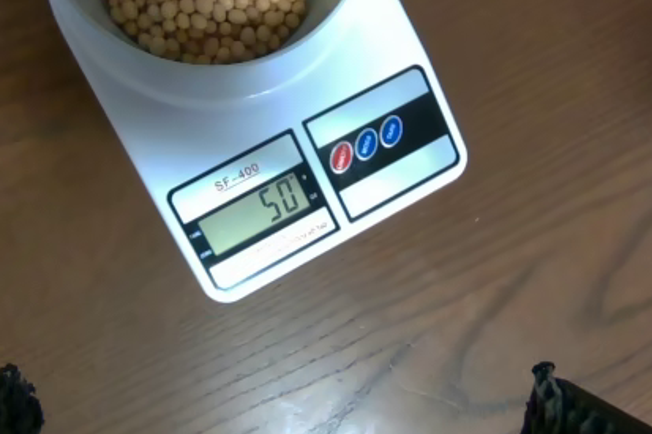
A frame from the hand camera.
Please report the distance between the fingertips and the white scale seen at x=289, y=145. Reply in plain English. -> From the fingertips, the distance to the white scale seen at x=289, y=145 comes to 7 inches.
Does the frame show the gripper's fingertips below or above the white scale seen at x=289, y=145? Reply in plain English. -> In the frame, the gripper's fingertips are below the white scale seen at x=289, y=145.
